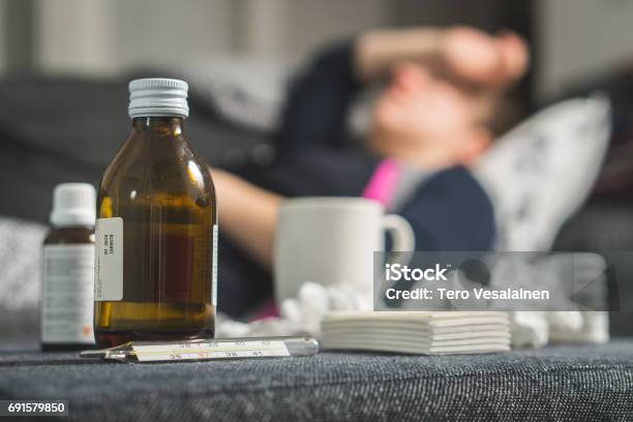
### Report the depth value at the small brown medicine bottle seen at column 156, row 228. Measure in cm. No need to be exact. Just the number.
66

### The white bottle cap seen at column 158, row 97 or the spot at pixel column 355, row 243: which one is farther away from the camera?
spot at pixel column 355, row 243

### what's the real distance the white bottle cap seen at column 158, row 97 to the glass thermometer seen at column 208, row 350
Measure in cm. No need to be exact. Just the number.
13

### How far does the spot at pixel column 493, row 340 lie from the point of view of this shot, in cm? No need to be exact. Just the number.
71

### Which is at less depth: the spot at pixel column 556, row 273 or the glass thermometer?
glass thermometer

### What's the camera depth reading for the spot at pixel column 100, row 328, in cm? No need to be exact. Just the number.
67

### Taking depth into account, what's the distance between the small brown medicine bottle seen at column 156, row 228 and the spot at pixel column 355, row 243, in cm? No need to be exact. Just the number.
22

